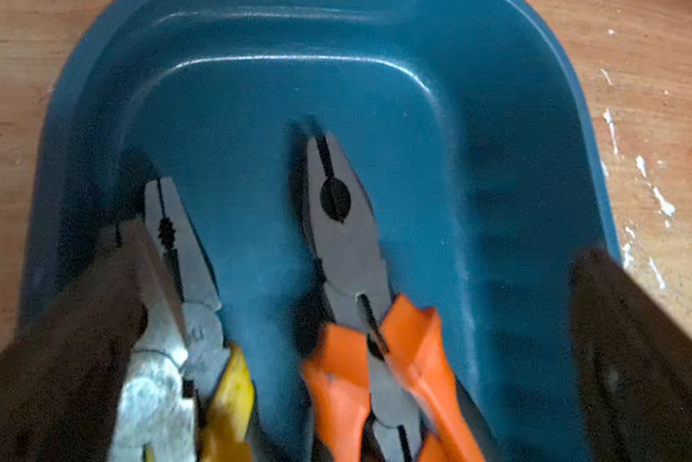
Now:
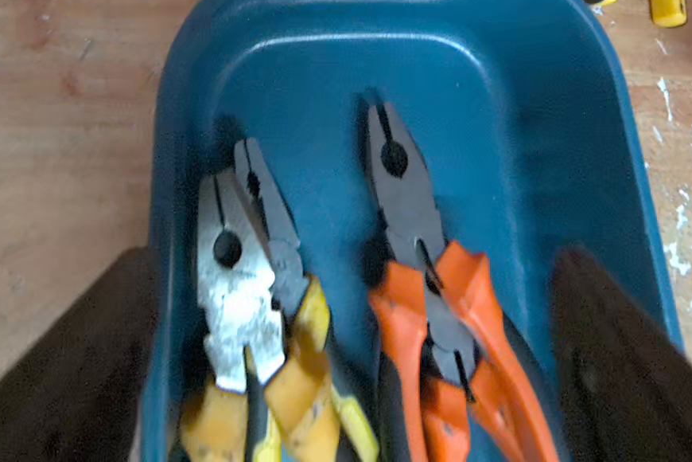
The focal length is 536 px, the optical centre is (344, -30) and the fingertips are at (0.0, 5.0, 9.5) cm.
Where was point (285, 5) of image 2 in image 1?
[214, 20]
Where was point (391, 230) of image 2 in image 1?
[330, 285]
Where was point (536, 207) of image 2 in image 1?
[488, 251]
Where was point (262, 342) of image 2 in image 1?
[167, 439]
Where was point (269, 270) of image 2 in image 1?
[181, 344]
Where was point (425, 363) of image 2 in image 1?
[366, 445]
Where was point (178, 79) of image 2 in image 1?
[77, 104]
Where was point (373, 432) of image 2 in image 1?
out of view
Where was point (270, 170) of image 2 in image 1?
[187, 215]
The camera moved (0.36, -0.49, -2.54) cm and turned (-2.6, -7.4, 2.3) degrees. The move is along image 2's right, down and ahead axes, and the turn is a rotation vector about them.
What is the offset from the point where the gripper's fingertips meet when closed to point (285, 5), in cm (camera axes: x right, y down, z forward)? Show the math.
Match in image 1: (214, 20)
Lens distortion: small
With the camera's turn undone = (214, 20) rotated by (2.6, 7.4, -2.3) degrees = (287, -2)
Parallax in y = -2 - 5 = -7 px, too small to triangulate
Depth ≈ 21.1 cm
Right of the camera = (x - centre x) × depth / focal length = (285 - 344) × 21.1 / 536 = -2.3 cm
Down from the camera = (y - centre y) × depth / focal length = (5 - (-30)) × 21.1 / 536 = 1.4 cm
From the fingertips = (right, down, depth) - fingertips = (-2.3, 1.4, 21.1) - (0.0, 5.0, 9.5) = (-2.3, -3.6, 11.6) cm
Is that point where the fingertips would close? no
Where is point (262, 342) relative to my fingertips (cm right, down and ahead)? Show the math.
Match in image 1: (167, 439)
Lens distortion: small
With the camera's turn undone = (167, 439) rotated by (2.6, 7.4, -2.3) degrees = (263, 389)
Parallax in y = 389 - 342 = 47 px
Pixels from centre = 389 - (-30) = 419 px
Depth = (focal length × move down - pixels from centre × move ahead) / parallax = (536 × (-0.49) - 419 × (-2.54)) / 47 = (-262.64 - (-1064.26)) / 47 = 801.62 / 47 = 17.1 cm
Right of the camera ≈ -2.6 cm
Down from the camera ≈ 11.2 cm
From the fingertips = (right, down, depth) - fingertips = (-2.6, 11.2, 17.1) - (0.0, 5.0, 9.5) = (-2.6, 6.2, 7.6) cm
Is that point where the fingertips would close? no
